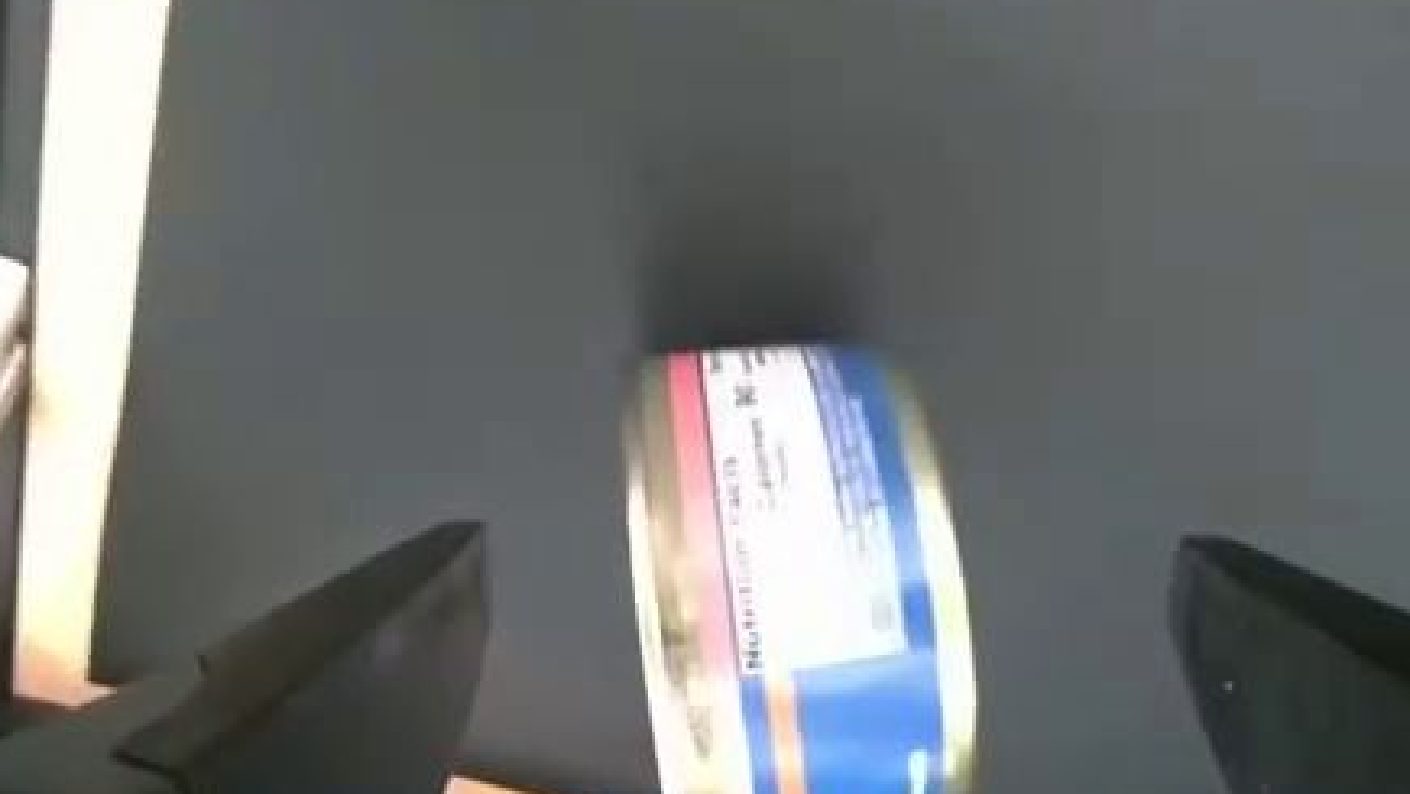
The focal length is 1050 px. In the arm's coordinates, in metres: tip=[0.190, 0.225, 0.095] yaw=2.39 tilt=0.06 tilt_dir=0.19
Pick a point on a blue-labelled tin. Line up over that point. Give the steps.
Blue-labelled tin: pixel (799, 607)
Spot straight below the gripper: (825, 365)
Offset right in the image ≈ -0.004 m
Offset up in the image ≈ -0.021 m
Image right, in the arm's axes = (cos(yaw), sin(yaw)) = (cos(2.39), sin(2.39)) = (-0.731, 0.683)
Image up, in the arm's axes = (-sin(yaw), cos(yaw)) = (-0.683, -0.731)
Move = offset right × image right + offset up × image up = -0.004 × (-0.731, 0.683) + (-0.021) × (-0.683, -0.731) = (0.017, 0.013) m
New position = tip + move = (0.190, 0.225) + (0.017, 0.013) = (0.207, 0.238) m
Length of the move = √(0.017² + 0.013²) = 0.021 m
Lined up before the move (within 0.02 m)? 0.021 ≥ 0.02, so no
